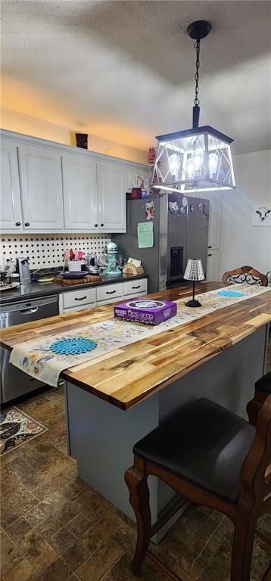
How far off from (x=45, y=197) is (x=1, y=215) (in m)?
0.47

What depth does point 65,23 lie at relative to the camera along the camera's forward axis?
162cm

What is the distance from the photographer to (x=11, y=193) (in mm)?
2529

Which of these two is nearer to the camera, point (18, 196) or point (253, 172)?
point (18, 196)

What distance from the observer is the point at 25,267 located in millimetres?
2807

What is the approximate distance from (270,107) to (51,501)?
3.28m

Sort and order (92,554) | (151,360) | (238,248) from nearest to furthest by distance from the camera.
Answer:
1. (151,360)
2. (92,554)
3. (238,248)

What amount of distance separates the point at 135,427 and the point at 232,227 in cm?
391

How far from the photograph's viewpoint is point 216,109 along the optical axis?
275cm

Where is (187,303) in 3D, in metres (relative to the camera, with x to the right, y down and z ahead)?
(0.32, 0.08, 1.91)

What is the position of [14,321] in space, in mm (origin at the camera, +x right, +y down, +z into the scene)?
(-906, 230, 2330)

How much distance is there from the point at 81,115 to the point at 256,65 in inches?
61.6

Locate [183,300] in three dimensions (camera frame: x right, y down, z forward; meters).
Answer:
(0.32, 0.07, 2.05)

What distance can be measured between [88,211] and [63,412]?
1951 mm

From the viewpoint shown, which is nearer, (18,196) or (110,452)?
(110,452)

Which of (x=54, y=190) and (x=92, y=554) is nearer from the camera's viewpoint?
(x=92, y=554)

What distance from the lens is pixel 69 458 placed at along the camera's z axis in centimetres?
187

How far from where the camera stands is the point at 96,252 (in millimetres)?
3762

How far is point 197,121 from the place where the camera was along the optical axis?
5.81 feet

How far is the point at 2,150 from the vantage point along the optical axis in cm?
244

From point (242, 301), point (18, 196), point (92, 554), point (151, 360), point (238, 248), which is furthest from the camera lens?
point (238, 248)

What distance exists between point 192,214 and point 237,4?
2258 millimetres

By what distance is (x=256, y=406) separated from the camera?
5.29ft
